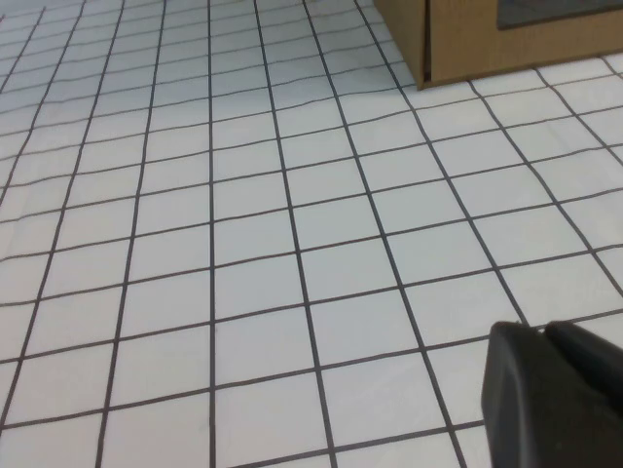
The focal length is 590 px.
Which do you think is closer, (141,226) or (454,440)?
(454,440)

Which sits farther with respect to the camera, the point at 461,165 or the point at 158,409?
the point at 461,165

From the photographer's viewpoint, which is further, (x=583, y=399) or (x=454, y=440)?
(x=454, y=440)

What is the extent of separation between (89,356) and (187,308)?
0.051 m

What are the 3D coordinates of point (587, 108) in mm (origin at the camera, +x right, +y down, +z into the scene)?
(179, -85, 379)

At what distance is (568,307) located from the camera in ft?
0.886

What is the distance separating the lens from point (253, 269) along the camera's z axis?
313 mm

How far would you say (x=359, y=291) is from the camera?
292 millimetres

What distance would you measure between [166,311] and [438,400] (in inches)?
5.50

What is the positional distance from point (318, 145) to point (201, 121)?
0.318 feet

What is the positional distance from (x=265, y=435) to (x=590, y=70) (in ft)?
1.101

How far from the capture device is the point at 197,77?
19.00 inches

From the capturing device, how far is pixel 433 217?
1.063 feet

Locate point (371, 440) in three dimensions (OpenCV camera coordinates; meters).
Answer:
(0.026, 0.079, 0.235)

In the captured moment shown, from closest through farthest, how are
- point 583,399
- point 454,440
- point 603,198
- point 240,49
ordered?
point 583,399 < point 454,440 < point 603,198 < point 240,49

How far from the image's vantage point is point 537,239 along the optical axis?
303 millimetres

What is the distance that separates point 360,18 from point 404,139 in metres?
0.194

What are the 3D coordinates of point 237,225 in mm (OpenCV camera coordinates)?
(-40, -10, 340)

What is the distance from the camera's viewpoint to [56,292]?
32.0 centimetres

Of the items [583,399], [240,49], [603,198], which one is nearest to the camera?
[583,399]

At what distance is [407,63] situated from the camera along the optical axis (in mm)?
450

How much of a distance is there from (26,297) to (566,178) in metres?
0.303

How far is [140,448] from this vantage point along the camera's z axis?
0.246 metres
